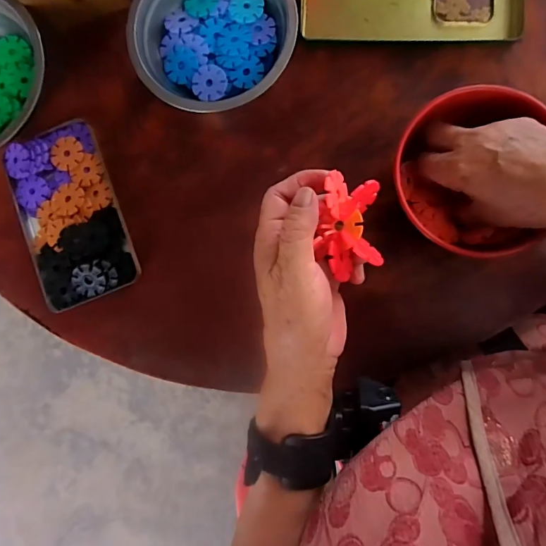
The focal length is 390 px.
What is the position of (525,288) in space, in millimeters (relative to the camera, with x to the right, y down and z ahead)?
(219, 12, 335)

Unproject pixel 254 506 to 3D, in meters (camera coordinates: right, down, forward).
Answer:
(-0.011, 0.149, 0.267)

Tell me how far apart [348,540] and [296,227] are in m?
0.169

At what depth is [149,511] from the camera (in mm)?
933

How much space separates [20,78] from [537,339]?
0.529 m

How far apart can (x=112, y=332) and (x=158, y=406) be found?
60.3cm

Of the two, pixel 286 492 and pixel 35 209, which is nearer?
pixel 286 492

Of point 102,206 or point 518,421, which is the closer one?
point 518,421

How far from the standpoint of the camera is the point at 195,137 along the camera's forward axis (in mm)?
366

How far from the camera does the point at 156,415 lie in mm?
927

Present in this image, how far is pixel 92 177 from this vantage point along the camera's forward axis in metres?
0.374

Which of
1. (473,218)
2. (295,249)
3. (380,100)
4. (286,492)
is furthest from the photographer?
(380,100)

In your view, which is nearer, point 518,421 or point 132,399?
point 518,421

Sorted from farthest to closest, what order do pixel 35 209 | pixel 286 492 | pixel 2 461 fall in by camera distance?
1. pixel 2 461
2. pixel 35 209
3. pixel 286 492

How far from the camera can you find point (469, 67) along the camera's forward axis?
33.7 centimetres

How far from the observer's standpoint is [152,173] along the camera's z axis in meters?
0.372

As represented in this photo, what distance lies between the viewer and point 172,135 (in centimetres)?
37.1

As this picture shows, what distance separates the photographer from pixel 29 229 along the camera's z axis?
0.384 meters

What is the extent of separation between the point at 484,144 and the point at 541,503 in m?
0.206

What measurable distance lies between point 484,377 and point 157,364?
271 mm

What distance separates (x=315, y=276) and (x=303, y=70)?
0.739ft

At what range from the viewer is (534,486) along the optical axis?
0.194 meters

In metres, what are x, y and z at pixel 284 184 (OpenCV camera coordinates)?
(0.008, -0.062, 0.266)
